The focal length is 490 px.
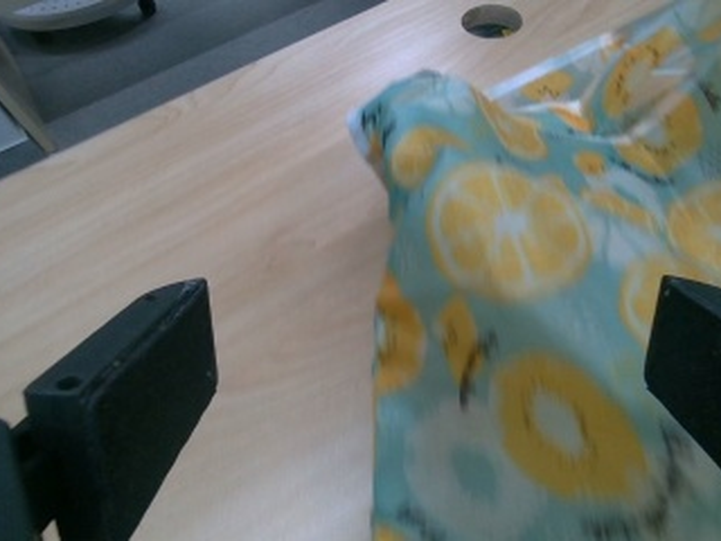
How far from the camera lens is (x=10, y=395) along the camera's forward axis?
0.852ft

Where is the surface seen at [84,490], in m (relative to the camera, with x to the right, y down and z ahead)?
(-0.035, 0.028, 0.063)

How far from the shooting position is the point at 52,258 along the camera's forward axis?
12.12 inches

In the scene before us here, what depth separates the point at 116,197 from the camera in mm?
331

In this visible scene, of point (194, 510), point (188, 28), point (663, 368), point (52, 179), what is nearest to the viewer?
point (663, 368)

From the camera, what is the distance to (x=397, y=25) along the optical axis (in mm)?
405

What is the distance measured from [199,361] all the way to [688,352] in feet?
0.28

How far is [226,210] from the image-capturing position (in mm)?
314

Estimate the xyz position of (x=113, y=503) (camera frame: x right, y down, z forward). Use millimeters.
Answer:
(-33, 31, 66)

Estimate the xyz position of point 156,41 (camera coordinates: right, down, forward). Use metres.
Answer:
(-0.604, -0.679, 1.464)

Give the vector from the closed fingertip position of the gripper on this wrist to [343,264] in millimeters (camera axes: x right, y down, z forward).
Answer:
(-23, -11, 168)

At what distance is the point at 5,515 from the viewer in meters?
0.05

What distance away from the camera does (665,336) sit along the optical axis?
0.279 ft

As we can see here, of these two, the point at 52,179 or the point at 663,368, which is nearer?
the point at 663,368

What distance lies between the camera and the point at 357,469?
0.22 meters

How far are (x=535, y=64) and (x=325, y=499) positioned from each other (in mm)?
327

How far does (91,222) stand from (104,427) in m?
0.30

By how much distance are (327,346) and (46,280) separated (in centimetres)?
18.1

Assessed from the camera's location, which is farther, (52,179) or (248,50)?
(248,50)

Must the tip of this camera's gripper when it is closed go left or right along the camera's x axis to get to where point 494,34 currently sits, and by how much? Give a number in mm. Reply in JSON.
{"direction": "right", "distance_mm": 94}

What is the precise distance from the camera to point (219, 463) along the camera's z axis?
0.23 metres

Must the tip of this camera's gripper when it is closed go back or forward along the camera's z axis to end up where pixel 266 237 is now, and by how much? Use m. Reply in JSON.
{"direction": "forward", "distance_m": 0.185}

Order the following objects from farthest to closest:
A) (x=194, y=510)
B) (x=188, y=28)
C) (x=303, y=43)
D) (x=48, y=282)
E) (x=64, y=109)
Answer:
1. (x=188, y=28)
2. (x=64, y=109)
3. (x=303, y=43)
4. (x=48, y=282)
5. (x=194, y=510)

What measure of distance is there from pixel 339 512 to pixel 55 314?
198 mm

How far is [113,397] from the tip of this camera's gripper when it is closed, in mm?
67

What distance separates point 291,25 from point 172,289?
1.53 metres

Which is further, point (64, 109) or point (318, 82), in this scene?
point (64, 109)
